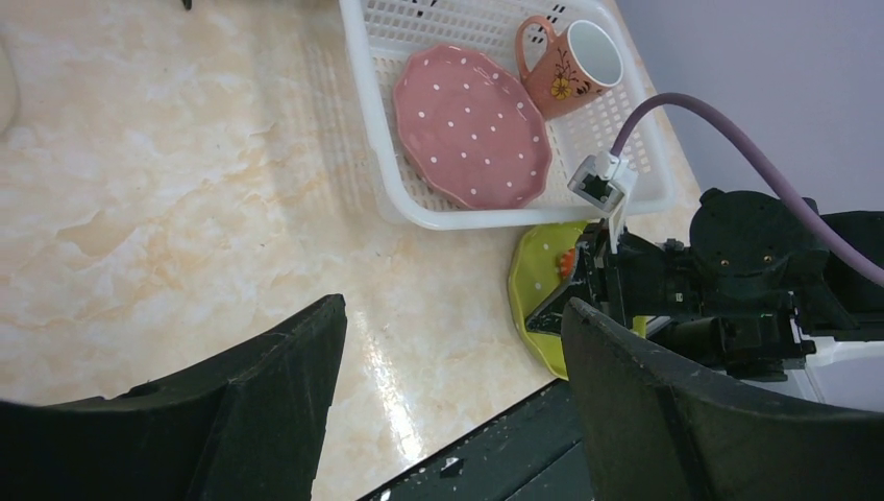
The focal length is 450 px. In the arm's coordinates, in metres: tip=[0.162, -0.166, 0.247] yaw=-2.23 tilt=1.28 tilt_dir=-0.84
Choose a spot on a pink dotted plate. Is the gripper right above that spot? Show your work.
Pink dotted plate: at (470, 127)
Where the gripper would land: (295, 371)
Offset right in the picture: about 0.149 m
Offset up in the picture: about 0.260 m
Picture right, in the arm's axes = (cos(yaw), sin(yaw)) = (cos(-2.23), sin(-2.23)) = (-0.612, -0.790)
Picture up, in the arm's axes = (-sin(yaw), cos(yaw)) = (0.790, -0.612)
Move = offset right * picture right + offset up * picture up = 0.149 * (-0.612, -0.790) + 0.260 * (0.790, -0.612) = (0.114, -0.277) m
Goal = tip + move = (0.162, -0.166) + (0.114, -0.277) = (0.276, -0.443) m
Distance to move = sqrt(0.114^2 + (-0.277)^2) = 0.300 m
Lined up (within 0.02 m)? 0.300 >= 0.02, so no
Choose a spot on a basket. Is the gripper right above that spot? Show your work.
Basket: at (391, 26)
Where the gripper would land: (295, 371)
Offset right in the picture: about 0.047 m
Offset up in the picture: about 0.336 m
Picture right, in the arm's axes = (cos(yaw), sin(yaw)) = (cos(-2.23), sin(-2.23)) = (-0.612, -0.790)
Picture up, in the arm's axes = (-sin(yaw), cos(yaw)) = (0.790, -0.612)
Move = offset right * picture right + offset up * picture up = 0.047 * (-0.612, -0.790) + 0.336 * (0.790, -0.612) = (0.237, -0.243) m
Goal = tip + move = (0.162, -0.166) + (0.237, -0.243) = (0.399, -0.409) m
Distance to move = sqrt(0.237^2 + (-0.243)^2) = 0.339 m
Lined up (within 0.02 m)? 0.339 >= 0.02, so no
